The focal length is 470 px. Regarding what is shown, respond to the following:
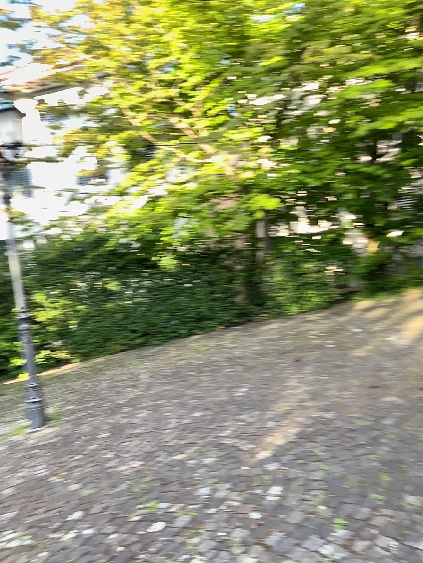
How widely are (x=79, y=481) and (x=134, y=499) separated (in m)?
0.63

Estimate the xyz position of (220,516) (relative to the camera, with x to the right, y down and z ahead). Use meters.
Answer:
(0.05, 1.26, 2.45)

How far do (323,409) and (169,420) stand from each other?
1.42 metres

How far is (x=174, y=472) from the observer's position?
3105 millimetres

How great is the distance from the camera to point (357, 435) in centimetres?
308

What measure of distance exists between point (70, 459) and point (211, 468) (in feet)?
4.43

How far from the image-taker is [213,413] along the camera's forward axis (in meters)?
4.25

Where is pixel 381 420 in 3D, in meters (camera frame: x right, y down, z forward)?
(1.19, 1.01, 3.26)

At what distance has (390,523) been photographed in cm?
211

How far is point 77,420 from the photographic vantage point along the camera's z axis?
4.98 m

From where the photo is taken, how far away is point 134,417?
180 inches

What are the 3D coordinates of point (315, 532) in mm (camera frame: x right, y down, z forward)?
(478, 1176, 2141)

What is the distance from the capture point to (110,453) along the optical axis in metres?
3.72

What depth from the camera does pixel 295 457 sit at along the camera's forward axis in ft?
9.63

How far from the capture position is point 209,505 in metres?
2.58
